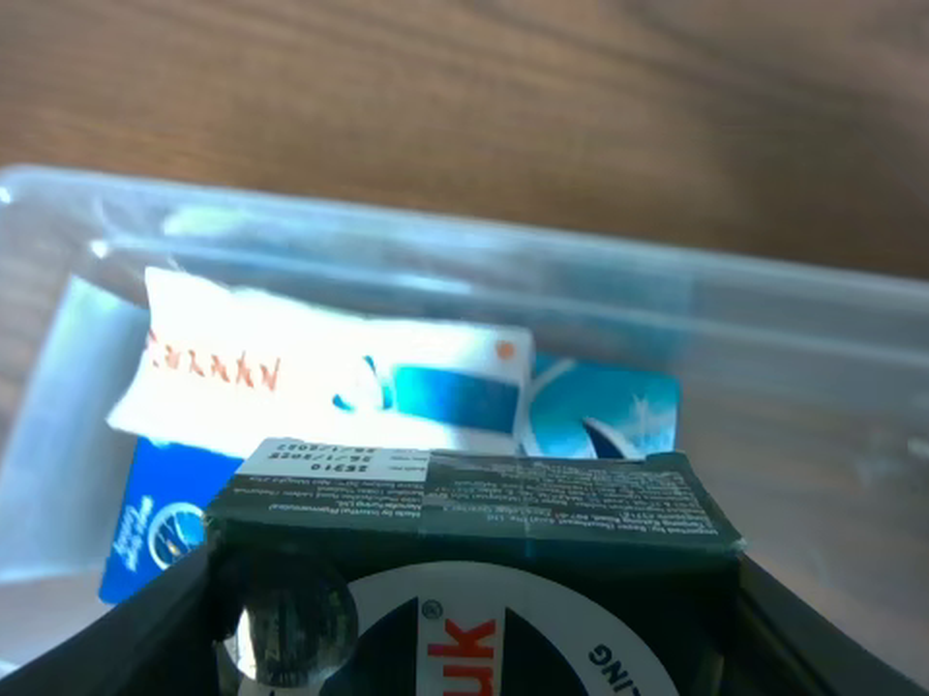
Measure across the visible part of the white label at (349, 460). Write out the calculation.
Real span ≈ 2.5 cm
Opposite edges: (251, 456), (427, 464)
Span in pixels = sqrt((427 - 251)^2 + (464 - 456)^2) = 176 px
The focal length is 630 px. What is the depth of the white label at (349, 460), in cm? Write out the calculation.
Depth = focal length * real span / span in pixels = 630 * 2.5 / 176 = 8.9 cm
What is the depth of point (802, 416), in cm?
21.9
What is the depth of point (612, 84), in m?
0.26
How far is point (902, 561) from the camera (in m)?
0.20
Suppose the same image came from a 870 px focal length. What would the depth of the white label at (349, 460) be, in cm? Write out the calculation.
Depth = focal length * real span / span in pixels = 870 * 2.5 / 176 = 12.4 cm
